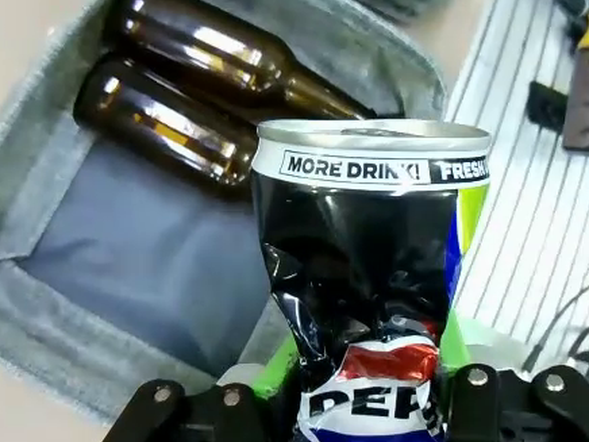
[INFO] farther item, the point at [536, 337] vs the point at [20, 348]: The point at [536, 337].
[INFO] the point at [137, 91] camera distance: 0.270 metres.
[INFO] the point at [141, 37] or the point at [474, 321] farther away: The point at [474, 321].
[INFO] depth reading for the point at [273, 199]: 0.101 metres.
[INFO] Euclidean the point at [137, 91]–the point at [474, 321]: 0.427 metres.
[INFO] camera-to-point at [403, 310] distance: 0.101 metres.
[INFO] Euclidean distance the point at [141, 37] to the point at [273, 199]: 0.216 metres.
